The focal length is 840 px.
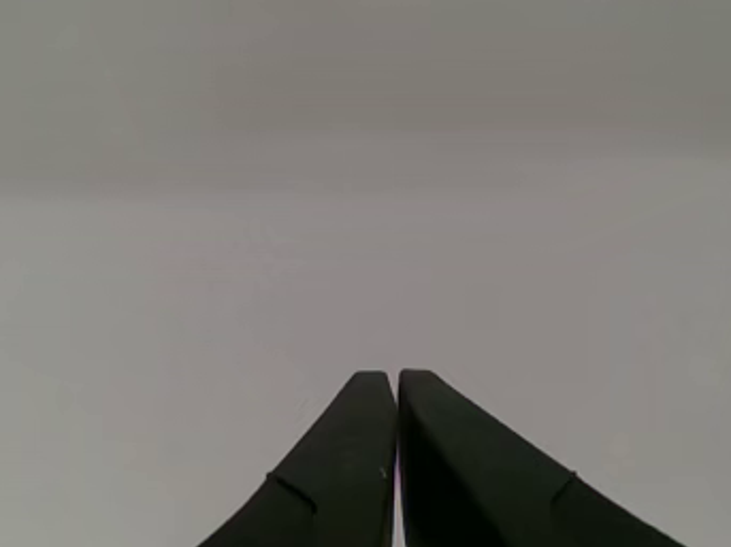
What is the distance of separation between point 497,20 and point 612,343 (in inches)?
3.06

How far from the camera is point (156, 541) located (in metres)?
0.19

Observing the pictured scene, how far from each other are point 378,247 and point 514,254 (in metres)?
0.03

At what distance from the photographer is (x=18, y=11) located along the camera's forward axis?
191 mm

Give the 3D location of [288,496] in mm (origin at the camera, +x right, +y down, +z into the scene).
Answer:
(-6, 18, 69)

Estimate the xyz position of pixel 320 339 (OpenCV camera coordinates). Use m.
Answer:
(-0.010, 0.015, 0.191)

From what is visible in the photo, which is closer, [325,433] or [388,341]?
[325,433]

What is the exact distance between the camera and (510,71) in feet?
0.63

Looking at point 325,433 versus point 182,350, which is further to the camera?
point 182,350

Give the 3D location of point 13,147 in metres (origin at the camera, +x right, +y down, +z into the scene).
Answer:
(-0.083, -0.029, 0.191)

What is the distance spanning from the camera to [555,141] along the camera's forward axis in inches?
7.54

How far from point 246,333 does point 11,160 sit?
0.07m

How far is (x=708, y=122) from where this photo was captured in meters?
0.19

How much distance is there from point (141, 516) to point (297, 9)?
122mm

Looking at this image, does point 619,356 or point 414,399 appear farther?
point 619,356

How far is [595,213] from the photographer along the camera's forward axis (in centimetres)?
19.2

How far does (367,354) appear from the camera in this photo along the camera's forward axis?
191mm

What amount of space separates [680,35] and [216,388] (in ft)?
0.43

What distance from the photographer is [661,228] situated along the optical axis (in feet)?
0.63

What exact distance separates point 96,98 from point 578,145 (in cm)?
11.1

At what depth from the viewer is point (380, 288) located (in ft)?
0.63
